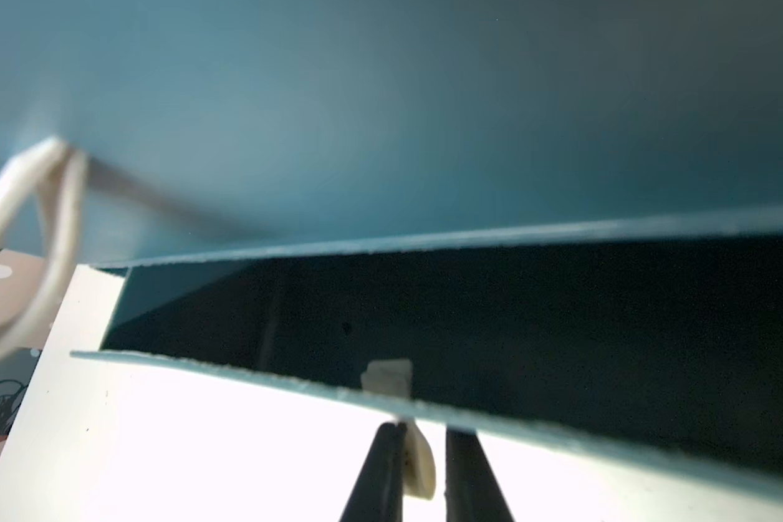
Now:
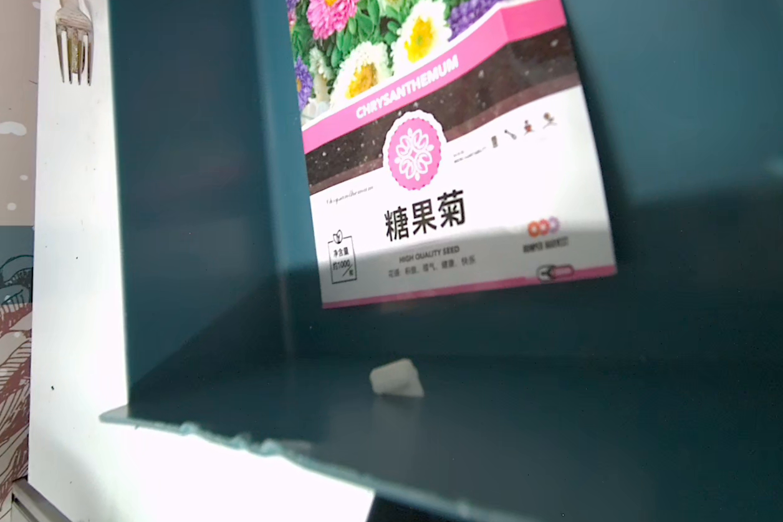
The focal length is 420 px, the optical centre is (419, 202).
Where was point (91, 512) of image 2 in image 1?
out of view
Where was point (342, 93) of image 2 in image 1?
hidden
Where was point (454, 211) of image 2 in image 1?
out of view
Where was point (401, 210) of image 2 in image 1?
out of view
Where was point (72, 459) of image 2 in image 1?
out of view
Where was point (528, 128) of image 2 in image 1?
out of view
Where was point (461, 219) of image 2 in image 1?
out of view
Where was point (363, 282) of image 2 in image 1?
out of view
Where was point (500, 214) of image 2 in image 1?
out of view
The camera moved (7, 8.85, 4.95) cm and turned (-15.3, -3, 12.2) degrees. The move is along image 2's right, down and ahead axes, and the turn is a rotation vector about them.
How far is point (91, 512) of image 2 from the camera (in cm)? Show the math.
Same point in image 1: out of view, so can't triangulate
Depth by eye: about 32.8 cm
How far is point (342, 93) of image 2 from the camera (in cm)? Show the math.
Same point in image 1: hidden, so can't triangulate
Depth by eye: about 14.7 cm
